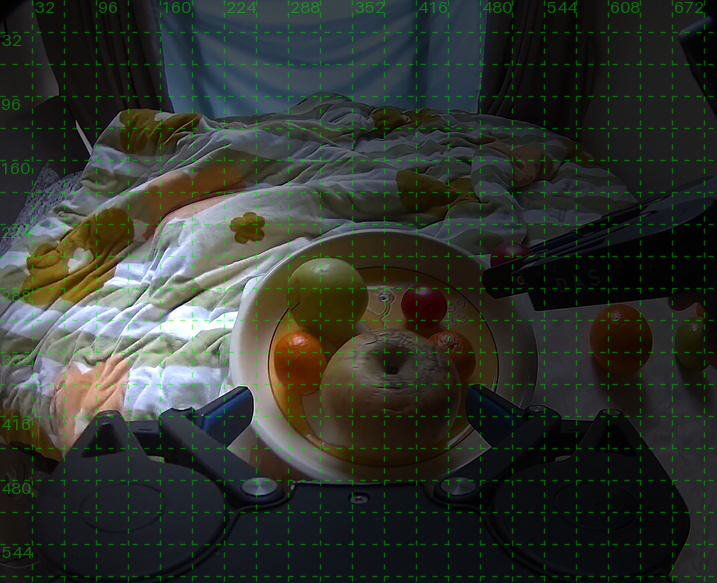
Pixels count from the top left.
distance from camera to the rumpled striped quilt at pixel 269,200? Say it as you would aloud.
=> Six hundred three millimetres
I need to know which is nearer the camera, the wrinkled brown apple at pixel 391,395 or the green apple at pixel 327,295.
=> The wrinkled brown apple
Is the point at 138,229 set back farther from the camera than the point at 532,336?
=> Yes
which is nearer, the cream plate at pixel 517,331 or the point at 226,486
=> The point at 226,486
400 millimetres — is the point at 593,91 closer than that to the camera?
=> No
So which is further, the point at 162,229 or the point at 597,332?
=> The point at 162,229
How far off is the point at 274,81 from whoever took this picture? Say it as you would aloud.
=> One thousand one hundred thirty-two millimetres
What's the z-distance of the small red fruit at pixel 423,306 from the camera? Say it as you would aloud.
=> Two hundred twenty-four millimetres
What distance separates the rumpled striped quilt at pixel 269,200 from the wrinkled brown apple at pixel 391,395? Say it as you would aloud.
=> Five hundred forty-one millimetres
